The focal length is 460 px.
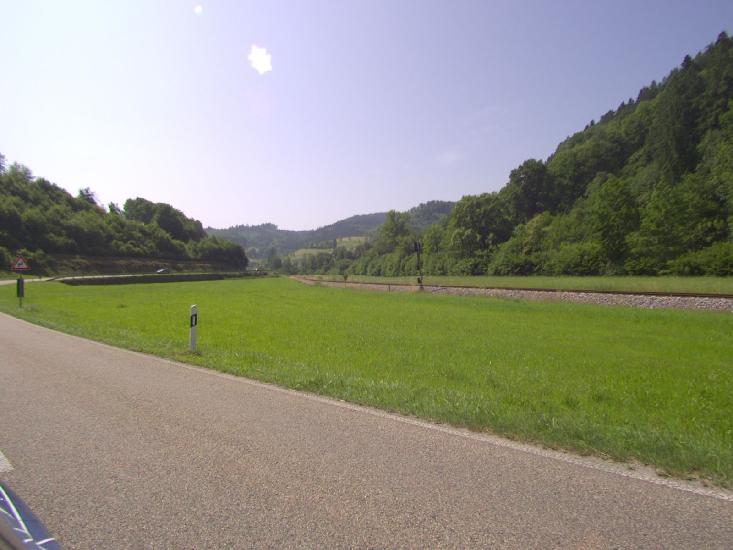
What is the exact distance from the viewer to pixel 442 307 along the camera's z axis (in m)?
25.7

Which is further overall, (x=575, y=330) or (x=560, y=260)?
(x=560, y=260)

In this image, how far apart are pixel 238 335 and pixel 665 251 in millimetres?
75419

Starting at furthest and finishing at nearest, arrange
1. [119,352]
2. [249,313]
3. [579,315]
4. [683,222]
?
[683,222], [249,313], [579,315], [119,352]

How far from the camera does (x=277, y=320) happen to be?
20918 millimetres

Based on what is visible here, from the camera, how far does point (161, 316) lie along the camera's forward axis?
25767 mm

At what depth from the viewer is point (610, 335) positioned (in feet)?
43.3

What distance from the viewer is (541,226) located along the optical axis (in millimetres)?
77667

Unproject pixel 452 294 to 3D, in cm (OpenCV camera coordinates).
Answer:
(745, 160, 3939)

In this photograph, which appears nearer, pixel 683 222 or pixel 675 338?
pixel 675 338

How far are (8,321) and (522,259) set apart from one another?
70630 mm

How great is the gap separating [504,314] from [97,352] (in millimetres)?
15800

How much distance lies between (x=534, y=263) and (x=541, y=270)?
1.60 m

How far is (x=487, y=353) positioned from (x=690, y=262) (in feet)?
183

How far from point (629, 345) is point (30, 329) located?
18229mm

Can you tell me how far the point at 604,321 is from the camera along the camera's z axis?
16.1 meters

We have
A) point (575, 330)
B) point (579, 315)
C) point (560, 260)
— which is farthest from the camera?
point (560, 260)

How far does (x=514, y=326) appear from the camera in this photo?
1595cm

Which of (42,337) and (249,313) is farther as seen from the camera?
(249,313)

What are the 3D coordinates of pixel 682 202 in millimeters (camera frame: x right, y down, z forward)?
(40510, -9045, 58090)

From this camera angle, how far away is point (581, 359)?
978 cm

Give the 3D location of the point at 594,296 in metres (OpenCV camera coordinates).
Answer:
(13.53, 1.23, 26.99)

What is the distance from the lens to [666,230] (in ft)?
190
